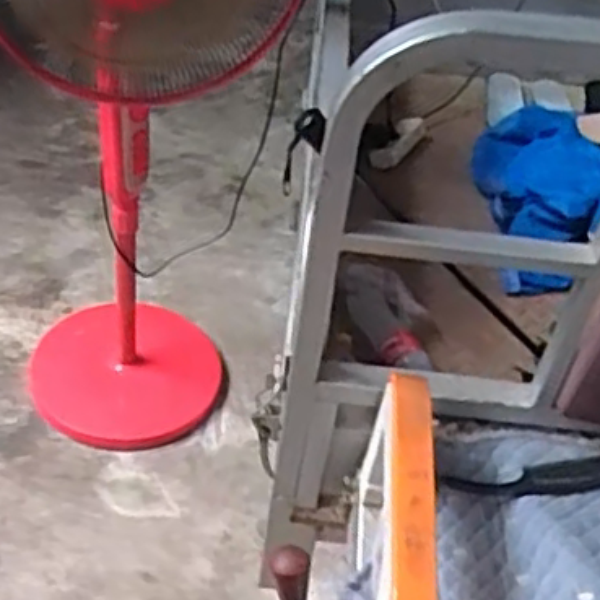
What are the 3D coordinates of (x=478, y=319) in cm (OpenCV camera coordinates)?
(29.8, 3.5, 158.8)

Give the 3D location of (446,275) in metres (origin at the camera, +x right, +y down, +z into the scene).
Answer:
(0.240, -0.039, 1.566)

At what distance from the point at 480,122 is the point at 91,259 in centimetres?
105.5

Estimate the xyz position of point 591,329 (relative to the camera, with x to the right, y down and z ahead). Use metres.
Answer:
(0.287, 0.031, 0.946)

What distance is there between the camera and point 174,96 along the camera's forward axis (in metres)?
1.503

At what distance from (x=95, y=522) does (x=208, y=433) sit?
322 millimetres

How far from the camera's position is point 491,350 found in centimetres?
158.9

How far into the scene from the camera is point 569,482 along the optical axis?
40.69 inches

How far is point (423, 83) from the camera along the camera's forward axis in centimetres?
206.3

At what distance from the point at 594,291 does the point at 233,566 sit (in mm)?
1059

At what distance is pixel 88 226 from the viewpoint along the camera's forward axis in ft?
8.127

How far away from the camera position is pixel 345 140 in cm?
82.1

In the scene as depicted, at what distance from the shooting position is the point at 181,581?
1708 millimetres

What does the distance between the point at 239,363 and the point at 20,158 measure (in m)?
1.082

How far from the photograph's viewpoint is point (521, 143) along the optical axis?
182.3 centimetres

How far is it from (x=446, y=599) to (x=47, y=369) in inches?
51.68

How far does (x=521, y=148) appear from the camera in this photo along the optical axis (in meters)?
1.808

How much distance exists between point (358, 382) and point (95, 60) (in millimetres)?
713
